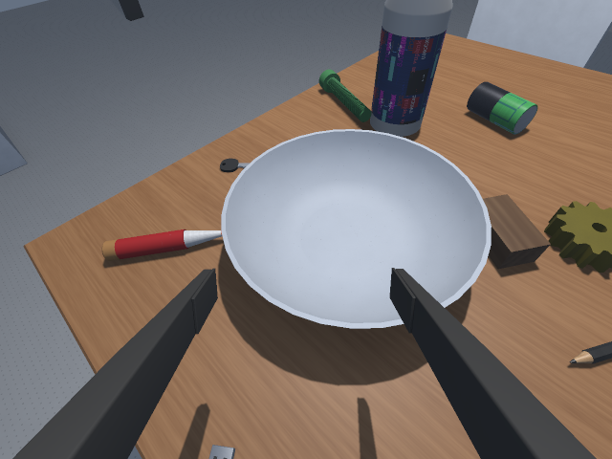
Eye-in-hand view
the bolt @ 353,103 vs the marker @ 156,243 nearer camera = the marker
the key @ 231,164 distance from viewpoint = 32.8 cm
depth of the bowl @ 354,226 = 26.8 cm
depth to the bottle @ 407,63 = 29.3 cm
